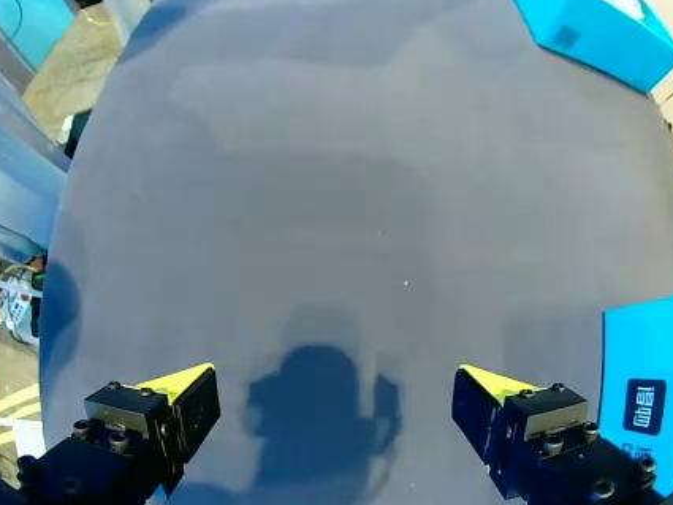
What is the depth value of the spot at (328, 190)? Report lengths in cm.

About 31 cm from the camera.

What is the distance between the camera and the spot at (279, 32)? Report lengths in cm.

Close to 36 cm.

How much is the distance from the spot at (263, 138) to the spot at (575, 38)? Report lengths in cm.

Looks like 50 cm.

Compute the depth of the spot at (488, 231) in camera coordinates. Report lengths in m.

The spot at (488, 231) sits about 0.30 m away.

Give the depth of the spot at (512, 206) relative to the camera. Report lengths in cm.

The camera is 31 cm from the spot at (512, 206).

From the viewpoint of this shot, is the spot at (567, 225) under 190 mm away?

no

